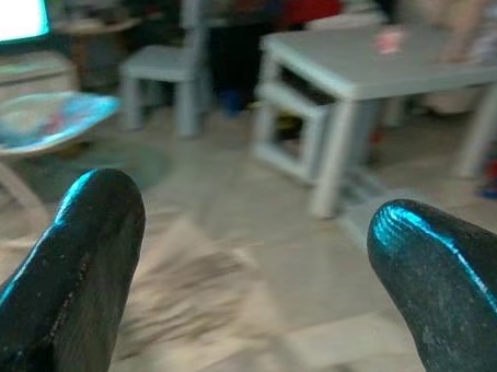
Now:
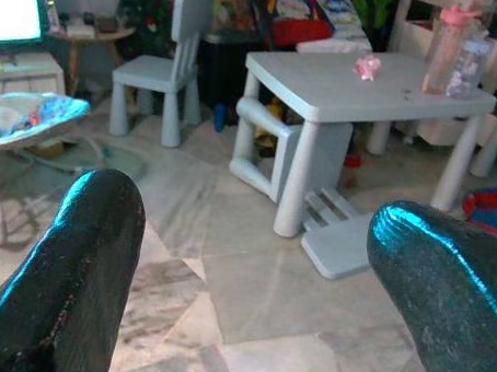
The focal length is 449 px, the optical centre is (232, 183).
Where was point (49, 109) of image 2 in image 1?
[70, 110]
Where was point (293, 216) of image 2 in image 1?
[333, 196]
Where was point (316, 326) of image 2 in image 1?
[375, 304]
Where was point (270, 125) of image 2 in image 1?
[301, 107]
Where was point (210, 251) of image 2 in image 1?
[253, 239]
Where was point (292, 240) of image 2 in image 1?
[332, 220]
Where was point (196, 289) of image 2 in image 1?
[249, 279]
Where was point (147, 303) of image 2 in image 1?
[205, 298]
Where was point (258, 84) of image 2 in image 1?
[279, 67]
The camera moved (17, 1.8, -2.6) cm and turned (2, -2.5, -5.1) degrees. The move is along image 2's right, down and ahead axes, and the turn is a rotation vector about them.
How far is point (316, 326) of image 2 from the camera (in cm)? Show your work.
Match in image 1: (375, 304)
Lens distortion: small
Corrected for the turn = (375, 304) rotated by (-2, 2.5, 5.1) degrees = (386, 336)
Parallax in x = 386 - 316 = 70 px
Pixels from centre = 386 - 232 = 154 px
Depth = (focal length * move right - pixels from centre * move ahead) / parallax = (449 * 17 - 154 * (-2.6)) / 70 = (7633 - (-400.4)) / 70 = 8033.4 / 70 = 114.8 cm
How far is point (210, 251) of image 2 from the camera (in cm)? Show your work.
Match in image 1: (253, 239)
Lens distortion: small
Corrected for the turn = (253, 239) rotated by (-2, 2.5, 5.1) degrees = (267, 258)
Parallax in x = 267 - 210 = 57 px
Pixels from centre = 267 - 232 = 35 px
Depth = (focal length * move right - pixels from centre * move ahead) / parallax = (449 * 17 - 35 * (-2.6)) / 57 = (7633 - (-91)) / 57 = 7724 / 57 = 135.5 cm
